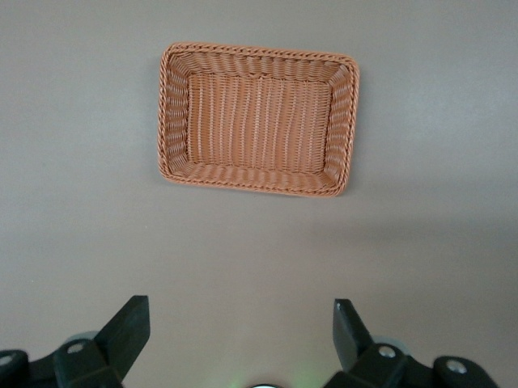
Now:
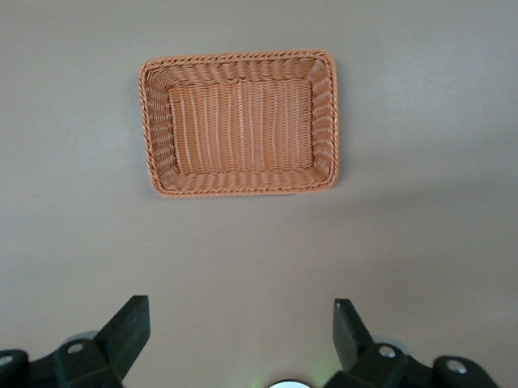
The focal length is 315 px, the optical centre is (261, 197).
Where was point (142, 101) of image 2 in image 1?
[162, 83]
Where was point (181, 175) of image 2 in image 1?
[190, 162]
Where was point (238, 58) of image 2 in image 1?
[263, 53]
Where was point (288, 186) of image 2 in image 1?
[295, 188]
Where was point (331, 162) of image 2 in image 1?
[342, 169]
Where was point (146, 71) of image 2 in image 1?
[170, 54]
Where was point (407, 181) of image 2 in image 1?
[415, 200]
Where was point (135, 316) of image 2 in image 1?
on the gripper
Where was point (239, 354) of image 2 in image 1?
[223, 351]
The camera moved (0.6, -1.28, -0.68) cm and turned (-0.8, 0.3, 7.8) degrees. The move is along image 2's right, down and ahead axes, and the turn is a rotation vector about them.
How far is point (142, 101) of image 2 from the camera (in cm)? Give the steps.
Same point in image 1: (162, 83)
Lens distortion: small
Without the rotation = (162, 83) rotated by (0.8, -0.3, -7.8) degrees = (145, 93)
Shift in y = 93 - 101 = -8 px, too small to triangulate
Depth: about 55.2 cm
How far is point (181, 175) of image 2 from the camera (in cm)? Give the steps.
Same point in image 1: (190, 162)
Lens distortion: small
Without the rotation = (190, 162) rotated by (0.8, -0.3, -7.8) degrees = (184, 168)
Shift in y = 168 - 175 = -7 px, too small to triangulate
Depth: about 62.9 cm
